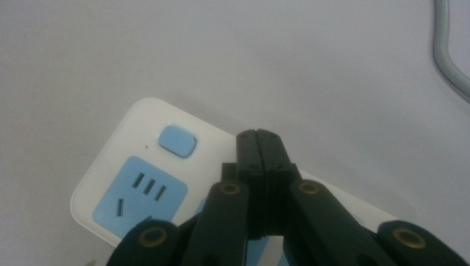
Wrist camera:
Which way sideways should the power strip move so that it sits halfway across the photo horizontally?

Right.

Is the blue button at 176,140 more than 1 inch in width? True or false?

False.

In the wrist camera's frame, what's the left/right, up/down and forward/back translation from the blue button at 176,140 to the power strip at 154,172? (in inches)

0.4 inches left, 0.6 inches down and 0.1 inches back.

